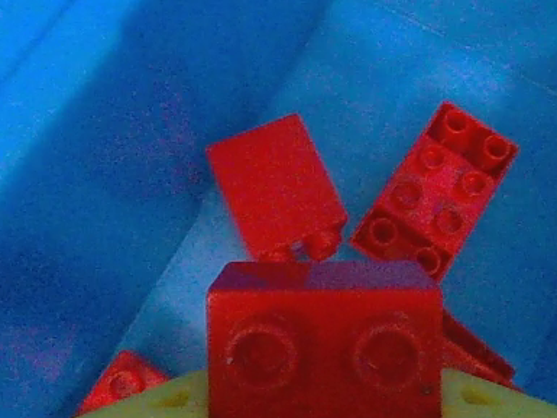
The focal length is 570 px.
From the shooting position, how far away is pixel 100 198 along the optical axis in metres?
0.127

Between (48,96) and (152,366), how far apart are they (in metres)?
0.104

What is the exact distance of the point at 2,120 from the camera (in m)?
0.094

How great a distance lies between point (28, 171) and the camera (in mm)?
97

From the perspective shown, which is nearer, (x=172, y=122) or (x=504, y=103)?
(x=172, y=122)

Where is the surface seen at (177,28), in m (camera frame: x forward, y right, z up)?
(0.120, -0.021, 0.038)

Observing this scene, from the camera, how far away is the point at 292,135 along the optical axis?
0.178 m

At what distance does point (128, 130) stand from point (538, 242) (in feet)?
0.500

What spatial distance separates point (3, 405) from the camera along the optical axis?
133mm

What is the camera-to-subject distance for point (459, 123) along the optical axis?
0.643ft

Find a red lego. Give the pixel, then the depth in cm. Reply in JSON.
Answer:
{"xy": [324, 397], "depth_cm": 7.5}

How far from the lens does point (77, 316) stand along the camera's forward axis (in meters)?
0.148

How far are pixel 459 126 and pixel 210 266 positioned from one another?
100mm

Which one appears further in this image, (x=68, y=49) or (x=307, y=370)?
(x=68, y=49)

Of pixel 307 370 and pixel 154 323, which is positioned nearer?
pixel 307 370

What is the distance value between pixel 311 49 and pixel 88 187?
12.9 cm

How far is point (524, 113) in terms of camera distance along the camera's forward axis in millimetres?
215

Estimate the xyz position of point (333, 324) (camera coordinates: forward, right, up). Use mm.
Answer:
(75, 7, -15)
